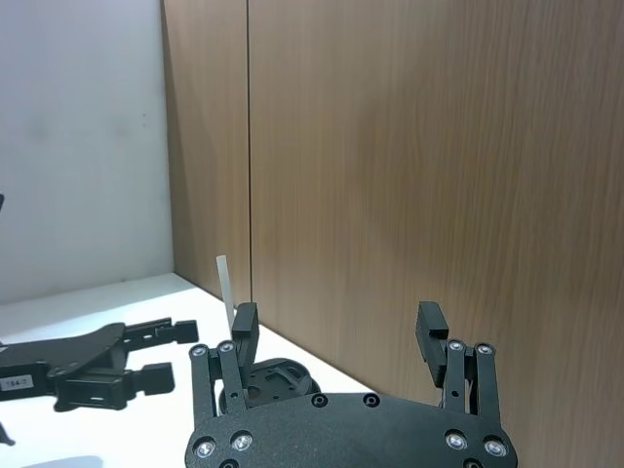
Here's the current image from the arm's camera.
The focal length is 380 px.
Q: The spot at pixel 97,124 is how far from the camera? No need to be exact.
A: 78 cm
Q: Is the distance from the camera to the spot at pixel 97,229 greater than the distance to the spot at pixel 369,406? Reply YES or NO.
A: YES
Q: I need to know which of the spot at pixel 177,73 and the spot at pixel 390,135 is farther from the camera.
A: the spot at pixel 177,73
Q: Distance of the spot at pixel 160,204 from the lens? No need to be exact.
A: 90 cm
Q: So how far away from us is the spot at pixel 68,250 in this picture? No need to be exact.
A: 79 cm
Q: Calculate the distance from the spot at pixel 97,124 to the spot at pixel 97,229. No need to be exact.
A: 22 cm
